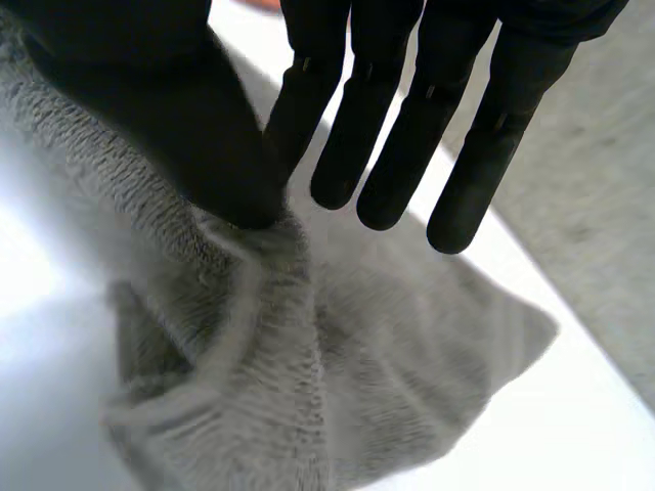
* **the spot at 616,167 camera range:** 20.2 inches
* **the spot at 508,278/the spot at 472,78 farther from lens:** the spot at 472,78
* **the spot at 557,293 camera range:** 22.4 inches
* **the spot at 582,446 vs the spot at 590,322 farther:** the spot at 590,322
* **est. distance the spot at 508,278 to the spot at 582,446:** 7.4 inches
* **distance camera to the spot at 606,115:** 20.3 inches
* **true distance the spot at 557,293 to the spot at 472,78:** 13.6 inches
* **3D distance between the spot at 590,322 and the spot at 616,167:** 8.3 inches
